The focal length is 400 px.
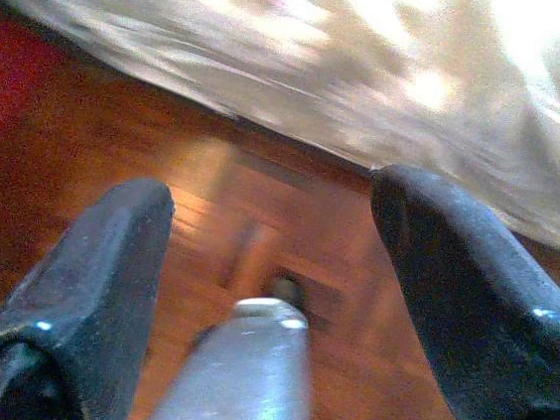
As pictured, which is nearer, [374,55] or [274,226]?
[374,55]

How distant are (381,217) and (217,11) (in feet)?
0.826

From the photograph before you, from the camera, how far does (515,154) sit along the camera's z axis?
0.334 meters

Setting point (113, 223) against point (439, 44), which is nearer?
point (113, 223)

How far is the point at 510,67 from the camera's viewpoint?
26.2 centimetres

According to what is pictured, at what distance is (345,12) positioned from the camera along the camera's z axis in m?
0.264

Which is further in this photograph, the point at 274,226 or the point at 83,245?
the point at 274,226

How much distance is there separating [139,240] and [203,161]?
2.070 feet

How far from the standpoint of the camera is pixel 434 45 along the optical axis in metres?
0.264

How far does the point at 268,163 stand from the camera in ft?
2.197

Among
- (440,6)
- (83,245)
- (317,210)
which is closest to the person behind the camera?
(83,245)

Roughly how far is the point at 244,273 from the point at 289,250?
0.085m

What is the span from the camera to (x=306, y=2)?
263 millimetres

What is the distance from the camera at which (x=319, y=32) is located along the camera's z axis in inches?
10.91

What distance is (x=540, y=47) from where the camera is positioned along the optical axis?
0.251m

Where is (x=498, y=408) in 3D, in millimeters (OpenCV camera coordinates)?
(34, 31, 62)

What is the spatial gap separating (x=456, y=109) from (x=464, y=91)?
0.023 m

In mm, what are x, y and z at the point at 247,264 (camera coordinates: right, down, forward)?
(-57, 93, 672)

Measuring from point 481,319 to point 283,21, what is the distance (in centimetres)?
26.2

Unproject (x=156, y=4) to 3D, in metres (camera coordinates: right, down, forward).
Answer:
(-0.098, -0.161, 0.309)

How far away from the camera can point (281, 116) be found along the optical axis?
44.0 cm

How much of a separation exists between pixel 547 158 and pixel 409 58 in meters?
0.149

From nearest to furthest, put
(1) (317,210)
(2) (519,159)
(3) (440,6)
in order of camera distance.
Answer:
(3) (440,6)
(2) (519,159)
(1) (317,210)
